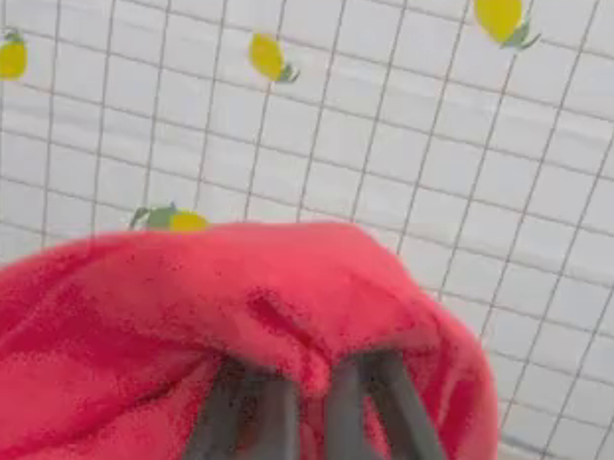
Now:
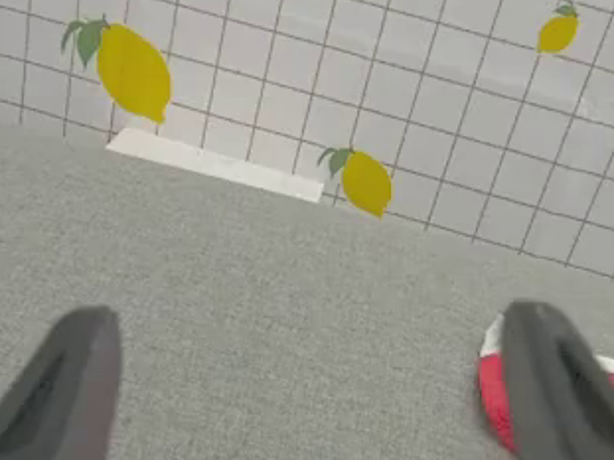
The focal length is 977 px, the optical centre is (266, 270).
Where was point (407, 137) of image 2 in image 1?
[491, 320]
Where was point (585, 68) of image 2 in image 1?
out of view
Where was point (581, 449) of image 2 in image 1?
on the gripper
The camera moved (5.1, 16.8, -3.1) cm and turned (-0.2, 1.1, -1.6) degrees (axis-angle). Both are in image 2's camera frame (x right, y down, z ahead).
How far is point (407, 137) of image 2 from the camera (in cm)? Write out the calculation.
Match in image 1: (491, 320)
Lens distortion: small
With the camera's turn undone = (491, 320) rotated by (0.2, -1.1, 1.6) degrees = (470, 322)
Disparity in y = 322 - 137 = 185 px
Pixels from centre = 322 - 270 = 52 px
Depth = (focal length * move down - pixels from centre * move ahead) / disparity = (977 * 16.8 - 52 * (-3.1)) / 185 = (16413.6 - (-161.2)) / 185 = 16574.8 / 185 = 89.6 cm
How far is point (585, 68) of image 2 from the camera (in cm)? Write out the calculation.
Match in image 1: out of view, so can't triangulate
Depth: about 83.0 cm
